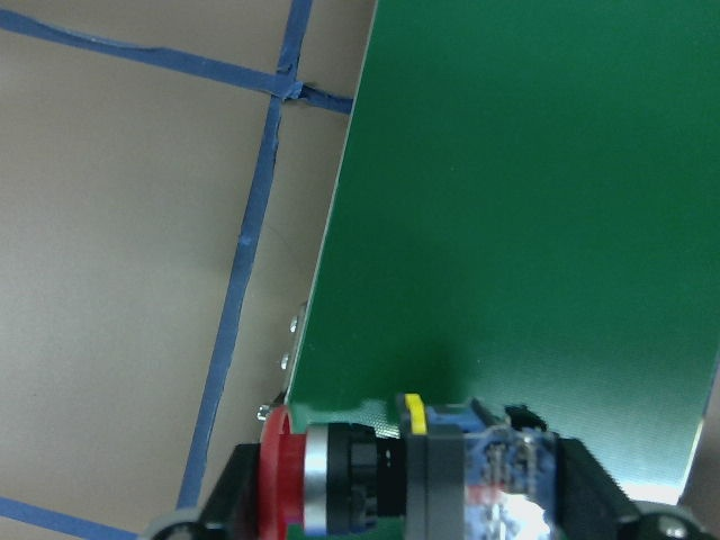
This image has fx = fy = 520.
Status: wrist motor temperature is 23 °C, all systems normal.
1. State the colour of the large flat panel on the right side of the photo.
The large panel is green.
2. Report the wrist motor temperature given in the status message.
The wrist motor temperature is 23 °C.
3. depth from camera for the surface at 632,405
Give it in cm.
The depth of the surface at 632,405 is 19.0cm.
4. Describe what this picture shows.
A large green panel lies beside a beige surface marked with strips of blue tape, with blurry red, silver, black and yellow parts close to the camera at the bottom.
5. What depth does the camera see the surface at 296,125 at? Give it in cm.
In this image, the depth of the surface at 296,125 is roughly 26.2cm.
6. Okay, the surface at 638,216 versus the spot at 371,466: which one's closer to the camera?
Comparing the surface at 638,216 and the spot at 371,466, the smaller distance from the camera belongs to the spot at 371,466.
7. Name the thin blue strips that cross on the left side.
Strips of tape
